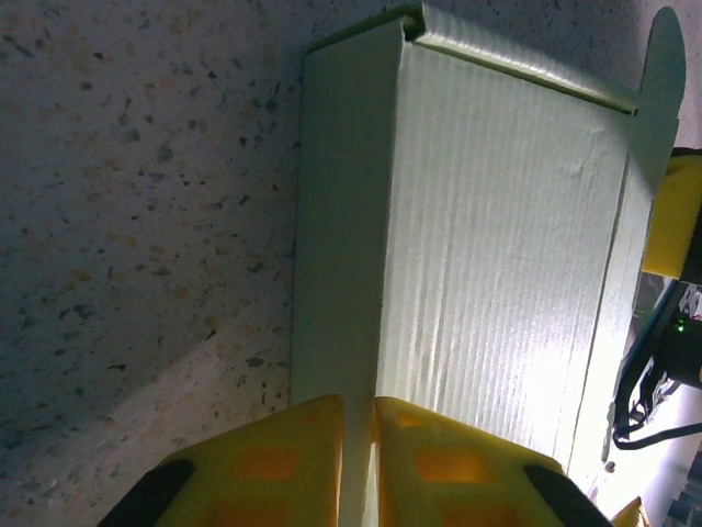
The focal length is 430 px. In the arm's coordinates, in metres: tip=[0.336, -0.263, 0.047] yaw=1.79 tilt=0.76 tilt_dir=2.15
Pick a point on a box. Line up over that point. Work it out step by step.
Box: pixel (480, 178)
Where the gripper would land: (317, 394)
Error right in the image ≈ 0.032 m
Error up in the image ≈ 0.051 m
Image right, in the arm's axes = (cos(yaw), sin(yaw)) = (cos(1.79), sin(1.79)) = (-0.217, 0.976)
Image up, in the arm's axes = (-sin(yaw), cos(yaw)) = (-0.976, -0.217)
Move = error right · image right + error up · image up = 0.032 · (-0.217, 0.976) + 0.051 · (-0.976, -0.217) = (-0.057, 0.020) m
New position = tip + move = (0.336, -0.263) + (-0.057, 0.020) = (0.279, -0.243) m
Distance to move = √((-0.057)² + 0.020²) = 0.060 m
Already lined up (within 0.02 m)? 0.060 ≥ 0.02, so no
